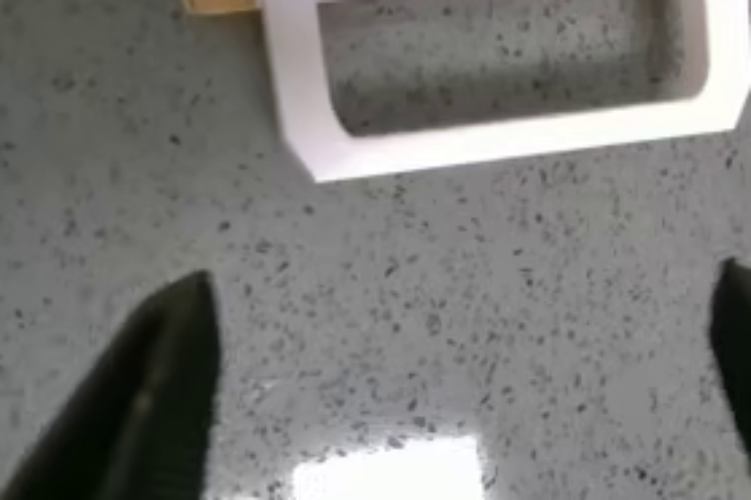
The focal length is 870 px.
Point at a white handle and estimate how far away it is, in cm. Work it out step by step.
Pixel: (701, 106)
Edge pixels: (272, 80), (749, 32)
Apparent span = √((749 − 272)² + (80 − 32)²) = 479 px
Actual span ≈ 14.5 cm
Depth = focal length × actual span / apparent span = 870 × 14.5 / 479 = 26.3 cm
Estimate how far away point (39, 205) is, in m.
0.274
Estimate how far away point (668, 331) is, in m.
0.320
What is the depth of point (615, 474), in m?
0.325
